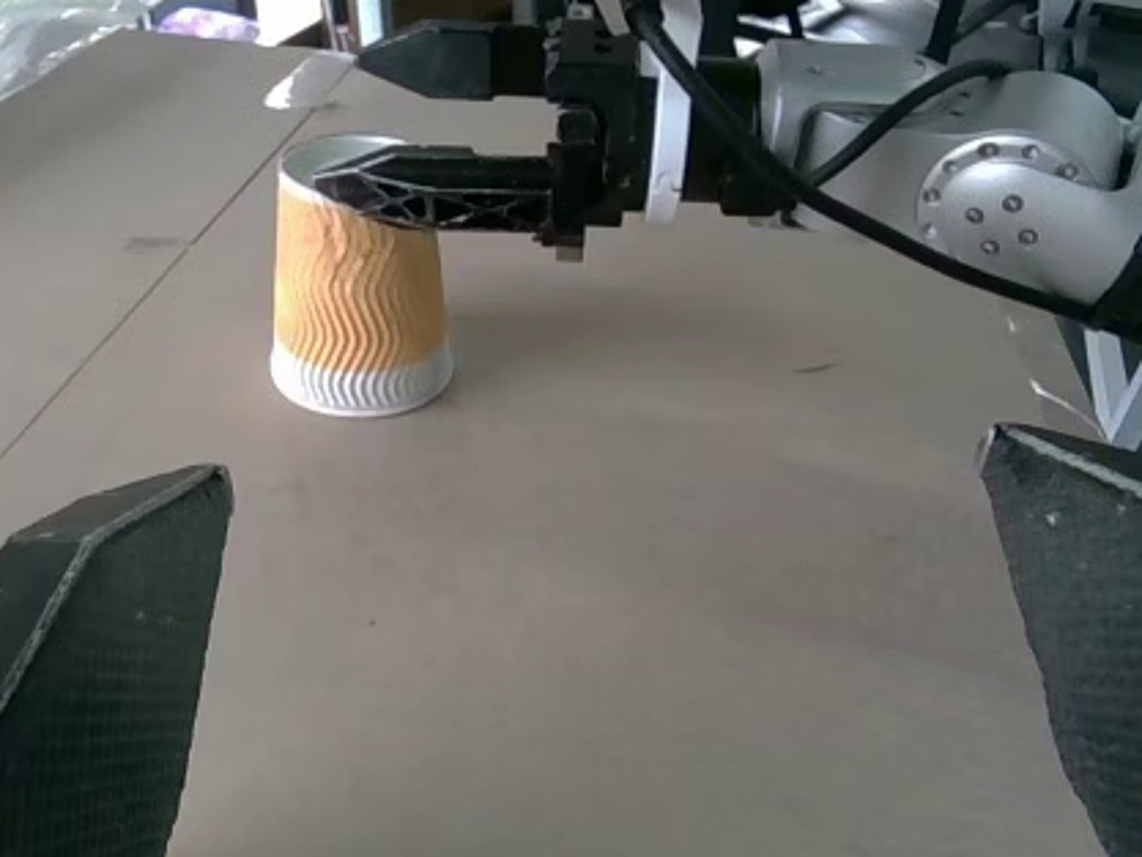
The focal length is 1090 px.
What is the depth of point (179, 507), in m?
0.091
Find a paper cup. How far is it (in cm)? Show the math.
Location: (362, 349)
Endpoints: (277, 275), (439, 275)
Apparent size = 439 - 277 = 162 px
Actual size: about 5.6 cm
Distance = focal length * actual size / apparent size = 1090 * 5.6 / 162 = 37.7 cm
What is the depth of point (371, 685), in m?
0.302
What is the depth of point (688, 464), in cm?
38.3
